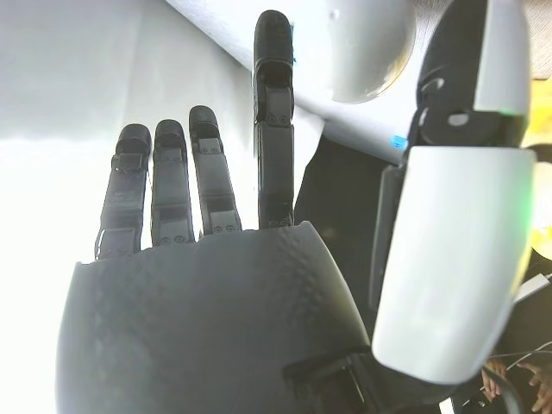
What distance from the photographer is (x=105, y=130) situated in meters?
0.264

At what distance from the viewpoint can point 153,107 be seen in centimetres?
29.6

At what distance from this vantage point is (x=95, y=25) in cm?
23.3

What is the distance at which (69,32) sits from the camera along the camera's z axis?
219 millimetres
